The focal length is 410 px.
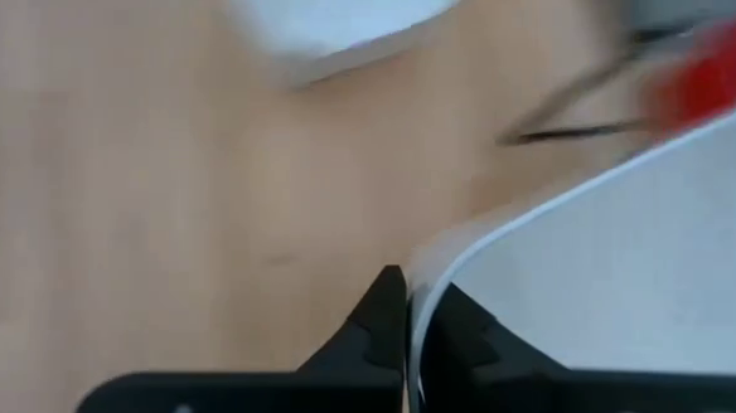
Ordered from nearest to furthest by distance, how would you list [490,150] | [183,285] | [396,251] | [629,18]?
[183,285]
[396,251]
[490,150]
[629,18]

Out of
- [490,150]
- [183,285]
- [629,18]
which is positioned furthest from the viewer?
[629,18]

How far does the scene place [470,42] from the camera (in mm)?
447

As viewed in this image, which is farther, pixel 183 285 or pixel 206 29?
pixel 206 29

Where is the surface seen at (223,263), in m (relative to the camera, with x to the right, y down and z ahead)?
(-0.119, 0.047, 0.334)

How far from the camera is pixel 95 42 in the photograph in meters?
0.349

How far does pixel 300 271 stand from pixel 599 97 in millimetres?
398

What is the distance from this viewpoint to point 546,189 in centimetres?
42.9

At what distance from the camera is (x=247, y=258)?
34.0 centimetres

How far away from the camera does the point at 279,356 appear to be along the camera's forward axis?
32.8cm

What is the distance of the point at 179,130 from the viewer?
0.350 metres

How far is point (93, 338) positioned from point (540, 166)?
1.423ft

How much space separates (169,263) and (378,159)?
7.96 inches

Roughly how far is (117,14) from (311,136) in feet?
0.651

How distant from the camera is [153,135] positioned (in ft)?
1.128

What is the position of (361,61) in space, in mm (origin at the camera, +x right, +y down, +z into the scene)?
(-7, -143, 405)

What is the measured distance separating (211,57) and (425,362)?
36.7 cm

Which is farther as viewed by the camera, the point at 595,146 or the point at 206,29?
the point at 595,146

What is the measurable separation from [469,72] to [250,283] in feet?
1.016

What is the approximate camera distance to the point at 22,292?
296 mm

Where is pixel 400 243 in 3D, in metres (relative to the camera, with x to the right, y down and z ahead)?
(0.030, 0.034, 0.376)

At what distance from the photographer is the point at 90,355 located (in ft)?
0.975
